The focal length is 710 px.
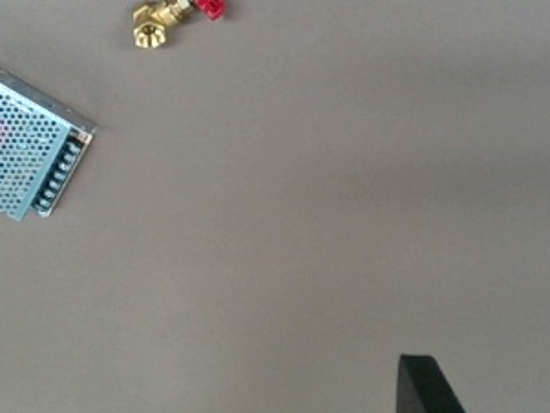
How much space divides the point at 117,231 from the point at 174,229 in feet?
0.17

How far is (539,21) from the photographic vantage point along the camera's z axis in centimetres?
58.9

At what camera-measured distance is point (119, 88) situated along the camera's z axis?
59.6 cm

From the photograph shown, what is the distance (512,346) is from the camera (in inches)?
26.94

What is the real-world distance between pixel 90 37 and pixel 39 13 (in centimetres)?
4.7

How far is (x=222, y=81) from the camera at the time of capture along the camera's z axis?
59.6 centimetres

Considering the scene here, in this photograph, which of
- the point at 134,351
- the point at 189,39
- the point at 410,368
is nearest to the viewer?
the point at 410,368

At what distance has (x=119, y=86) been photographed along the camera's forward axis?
23.44 inches

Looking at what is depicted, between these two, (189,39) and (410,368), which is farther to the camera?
(189,39)

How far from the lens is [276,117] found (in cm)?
60.8

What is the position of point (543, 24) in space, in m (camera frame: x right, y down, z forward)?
(0.223, -0.152, 0.589)

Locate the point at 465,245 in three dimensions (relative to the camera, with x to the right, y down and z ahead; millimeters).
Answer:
(169, 33, 651)

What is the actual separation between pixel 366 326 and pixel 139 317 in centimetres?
20.9

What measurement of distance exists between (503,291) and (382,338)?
117mm

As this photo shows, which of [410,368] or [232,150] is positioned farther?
[232,150]

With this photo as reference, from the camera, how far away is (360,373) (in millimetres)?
689

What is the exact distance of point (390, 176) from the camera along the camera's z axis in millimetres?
628

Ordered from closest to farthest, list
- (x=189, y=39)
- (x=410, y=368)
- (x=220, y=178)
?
(x=410, y=368) < (x=189, y=39) < (x=220, y=178)

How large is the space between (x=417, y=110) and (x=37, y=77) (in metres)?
0.33

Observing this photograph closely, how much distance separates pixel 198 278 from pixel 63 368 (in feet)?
0.52

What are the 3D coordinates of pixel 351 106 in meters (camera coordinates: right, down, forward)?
(0.065, -0.086, 0.607)

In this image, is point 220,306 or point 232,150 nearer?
point 232,150

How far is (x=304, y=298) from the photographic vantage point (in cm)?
66.3
